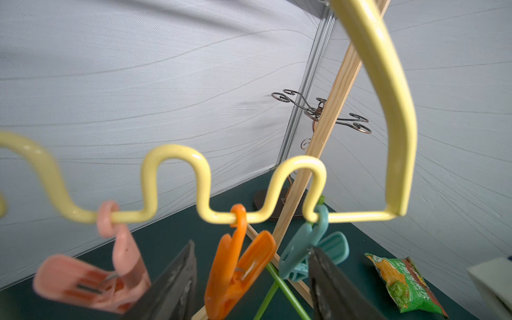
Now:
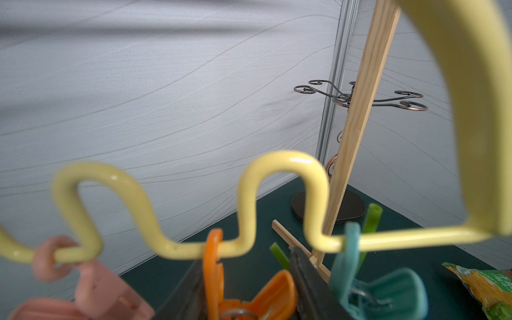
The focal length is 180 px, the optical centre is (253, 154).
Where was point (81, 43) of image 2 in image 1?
out of view
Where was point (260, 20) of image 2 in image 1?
[248, 23]
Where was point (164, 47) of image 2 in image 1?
[151, 25]
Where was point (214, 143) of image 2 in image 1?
[187, 132]
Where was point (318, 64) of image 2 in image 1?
[291, 75]
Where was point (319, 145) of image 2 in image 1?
[282, 148]
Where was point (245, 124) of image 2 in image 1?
[220, 118]
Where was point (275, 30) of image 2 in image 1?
[261, 36]
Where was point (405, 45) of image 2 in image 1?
[361, 77]
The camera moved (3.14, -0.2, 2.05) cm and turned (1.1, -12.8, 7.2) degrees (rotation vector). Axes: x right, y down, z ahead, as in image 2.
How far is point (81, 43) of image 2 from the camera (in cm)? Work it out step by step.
Same point in image 1: out of view, so can't triangulate
Depth by eye ≈ 24.9 cm
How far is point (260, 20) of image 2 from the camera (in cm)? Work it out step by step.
Same point in image 1: (248, 23)
Lens distortion: small, but non-square pixels can throw off triangulation
Depth by eye ≈ 38.5 cm
